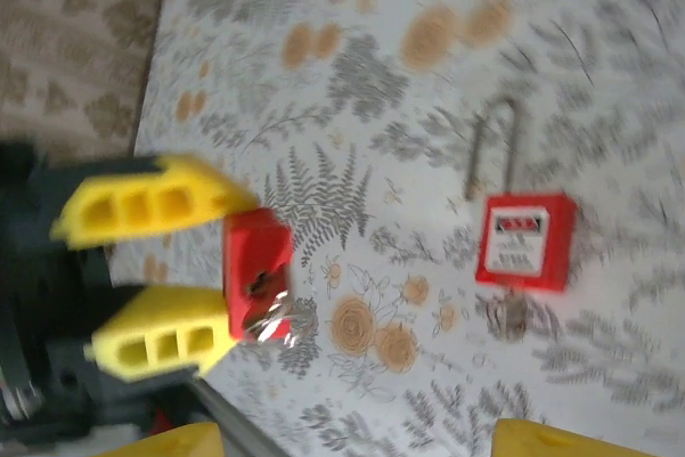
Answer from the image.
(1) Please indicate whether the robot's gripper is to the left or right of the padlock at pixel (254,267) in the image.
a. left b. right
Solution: b. right
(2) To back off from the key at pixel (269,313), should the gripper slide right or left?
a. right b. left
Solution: a. right
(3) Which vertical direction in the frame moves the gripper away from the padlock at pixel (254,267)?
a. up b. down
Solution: b. down
